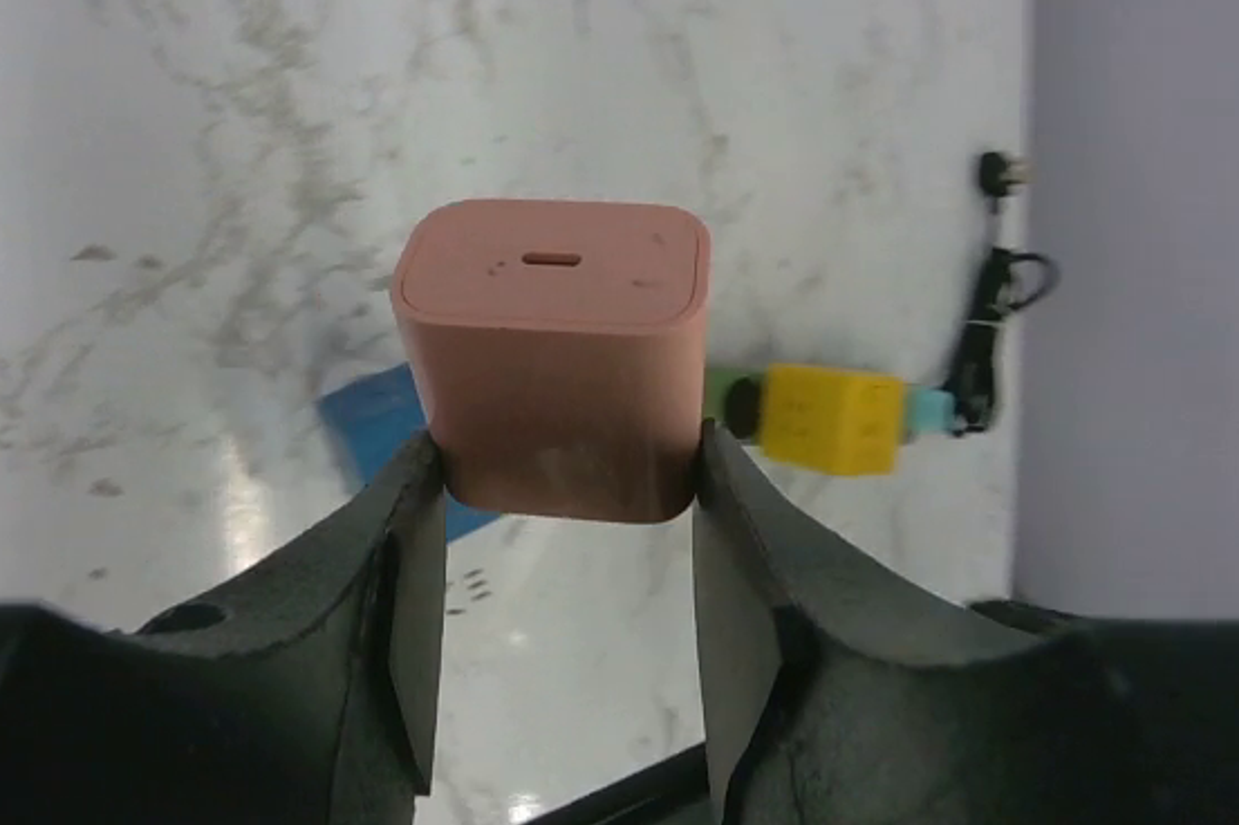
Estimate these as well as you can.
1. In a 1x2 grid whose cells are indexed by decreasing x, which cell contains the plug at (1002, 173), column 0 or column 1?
Column 0.
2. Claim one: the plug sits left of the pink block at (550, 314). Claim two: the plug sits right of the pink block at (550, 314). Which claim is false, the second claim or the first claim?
The first claim.
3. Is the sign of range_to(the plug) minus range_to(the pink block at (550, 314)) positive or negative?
Positive.
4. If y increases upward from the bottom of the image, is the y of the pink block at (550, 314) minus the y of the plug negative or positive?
Negative.
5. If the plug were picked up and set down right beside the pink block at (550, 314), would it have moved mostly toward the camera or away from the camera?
Toward the camera.
